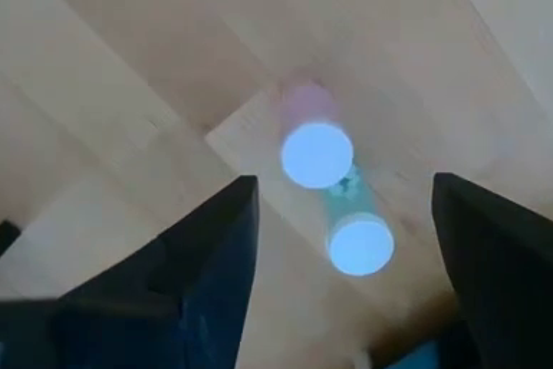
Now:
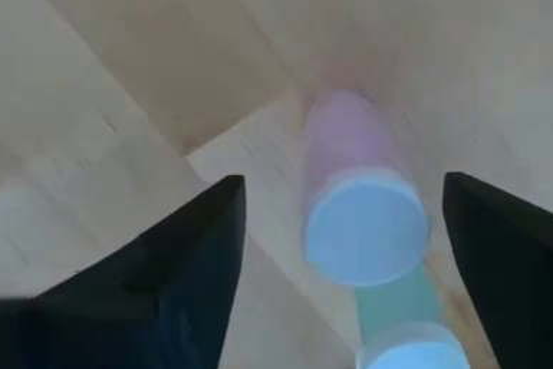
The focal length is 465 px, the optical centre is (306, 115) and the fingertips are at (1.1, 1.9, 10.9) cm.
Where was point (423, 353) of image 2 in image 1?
[367, 230]
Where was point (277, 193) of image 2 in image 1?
[269, 155]
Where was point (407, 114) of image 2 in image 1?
[349, 88]
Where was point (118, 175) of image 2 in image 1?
[159, 157]
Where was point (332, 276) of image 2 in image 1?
[303, 181]
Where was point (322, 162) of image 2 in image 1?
[292, 125]
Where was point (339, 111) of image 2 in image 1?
[301, 91]
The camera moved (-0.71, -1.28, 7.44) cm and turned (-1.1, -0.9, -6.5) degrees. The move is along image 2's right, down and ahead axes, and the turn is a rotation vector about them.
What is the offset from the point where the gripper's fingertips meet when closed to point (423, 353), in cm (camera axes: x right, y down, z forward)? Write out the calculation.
Same point in image 1: (367, 230)
Lens distortion: small
Corrected for the turn = (367, 230) rotated by (1.1, 0.9, 6.5) degrees = (361, 227)
Disparity in y = 227 - 353 = -126 px
Pixels from centre = 227 - 115 = 112 px
Depth = (focal length · move down - pixels from centre · move ahead) / disparity = (465 · (-1.28) - 112 · 7.44) / (-126) = (-595.2 - 833.28) / (-126) = -1428.48 / (-126) = 11.3 cm
Right of the camera = (x - centre x) · depth / focal length = (423 - 306) · 11.3 / 465 = 2.8 cm
Down from the camera = (y - centre y) · depth / focal length = (353 - 115) · 11.3 / 465 = 5.8 cm
Offset = (right, down, depth) - fingertips = (2.8, 5.8, 11.3) - (1.1, 1.9, 10.9) = (1.7, 3.9, 0.4) cm
Is that point where the fingertips would close? no
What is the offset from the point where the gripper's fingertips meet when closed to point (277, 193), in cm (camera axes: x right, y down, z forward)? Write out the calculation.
Same point in image 1: (269, 155)
Lens distortion: small
Corrected for the turn = (269, 155) rotated by (1.1, 0.9, 6.5) degrees = (273, 142)
Disparity in y = 142 - 193 = -51 px
Pixels from centre = 142 - 115 = 27 px
Depth = (focal length · move down - pixels from centre · move ahead) / disparity = (465 · (-1.28) - 27 · 7.44) / (-51) = (-595.2 - 200.88) / (-51) = -796.08 / (-51) = 15.6 cm
Right of the camera = (x - centre x) · depth / focal length = (277 - 306) · 15.6 / 465 = -1.0 cm
Down from the camera = (y - centre y) · depth / focal length = (193 - 115) · 15.6 / 465 = 2.6 cm
Offset = (right, down, depth) - fingertips = (-1.0, 2.6, 15.6) - (1.1, 1.9, 10.9) = (-2.1, 0.7, 4.7) cm
Is that point where the fingertips would close? no
